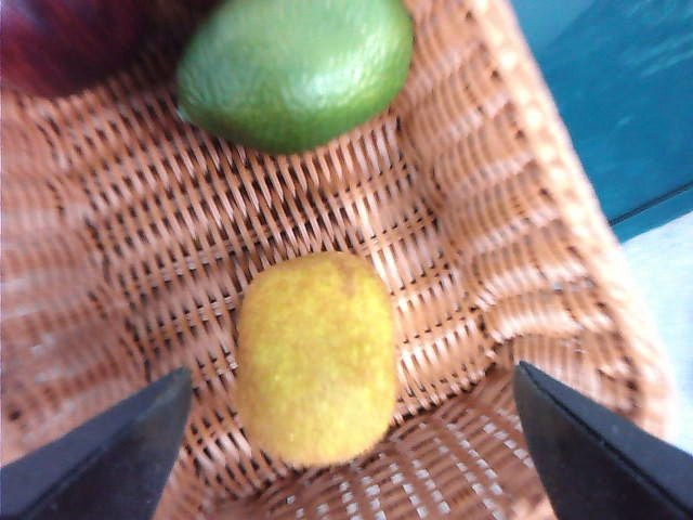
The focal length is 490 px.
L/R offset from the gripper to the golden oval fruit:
Left by 13 mm
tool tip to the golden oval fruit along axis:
25 mm
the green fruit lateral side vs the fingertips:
Left
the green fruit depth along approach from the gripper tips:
59 mm
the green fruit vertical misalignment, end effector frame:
Up by 73 mm
